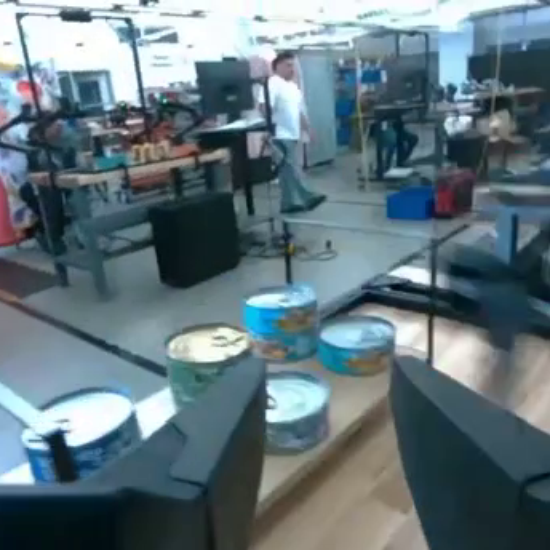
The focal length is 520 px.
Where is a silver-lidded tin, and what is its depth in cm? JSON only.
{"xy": [208, 346], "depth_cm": 50.0}
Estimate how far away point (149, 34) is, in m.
4.739
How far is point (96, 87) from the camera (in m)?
4.545
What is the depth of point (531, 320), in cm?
28.4
